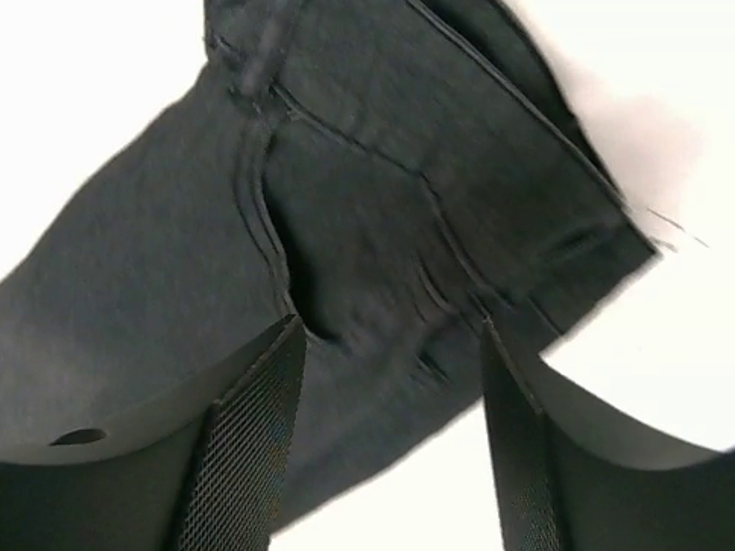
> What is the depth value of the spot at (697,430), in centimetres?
Estimated at 28.9 centimetres.
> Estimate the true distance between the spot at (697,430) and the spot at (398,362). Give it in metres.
~0.159 metres
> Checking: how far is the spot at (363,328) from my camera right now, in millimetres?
It's 266 millimetres away.
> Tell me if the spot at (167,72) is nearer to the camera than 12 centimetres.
nope
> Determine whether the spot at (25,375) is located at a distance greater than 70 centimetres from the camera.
nope
